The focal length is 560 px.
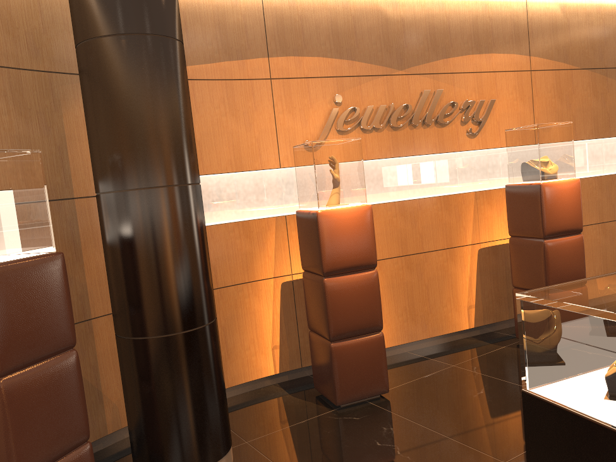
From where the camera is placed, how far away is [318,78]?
4847mm

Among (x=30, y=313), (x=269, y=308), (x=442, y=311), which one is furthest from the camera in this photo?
(x=442, y=311)

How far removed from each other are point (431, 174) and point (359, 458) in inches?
111

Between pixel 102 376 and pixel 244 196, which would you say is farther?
pixel 244 196

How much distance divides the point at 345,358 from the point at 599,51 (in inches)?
176

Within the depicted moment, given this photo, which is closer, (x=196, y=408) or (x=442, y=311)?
(x=196, y=408)

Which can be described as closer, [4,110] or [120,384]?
[4,110]

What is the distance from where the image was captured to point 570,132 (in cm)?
491

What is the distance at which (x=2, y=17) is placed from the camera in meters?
3.44

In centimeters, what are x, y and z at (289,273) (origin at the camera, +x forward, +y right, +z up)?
(483, -16, -37)

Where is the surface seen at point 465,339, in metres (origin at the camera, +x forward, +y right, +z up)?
(5.57, 1.57, -1.08)

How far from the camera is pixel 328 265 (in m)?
4.08

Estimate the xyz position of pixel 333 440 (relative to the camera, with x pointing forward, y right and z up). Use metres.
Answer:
(3.71, 0.17, -1.39)

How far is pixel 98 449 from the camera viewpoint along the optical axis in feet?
12.9

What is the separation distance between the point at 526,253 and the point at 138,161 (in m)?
3.54

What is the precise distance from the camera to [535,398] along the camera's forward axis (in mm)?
2049

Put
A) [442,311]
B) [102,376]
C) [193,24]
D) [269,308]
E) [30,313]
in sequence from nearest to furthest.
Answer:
[30,313]
[102,376]
[193,24]
[269,308]
[442,311]

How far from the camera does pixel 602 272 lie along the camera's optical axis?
6172 mm

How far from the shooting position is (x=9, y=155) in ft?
8.39

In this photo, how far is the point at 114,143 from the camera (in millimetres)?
3086

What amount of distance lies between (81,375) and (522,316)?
2.11 metres

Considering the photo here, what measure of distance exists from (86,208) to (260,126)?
1569 mm

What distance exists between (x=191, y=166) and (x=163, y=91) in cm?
45
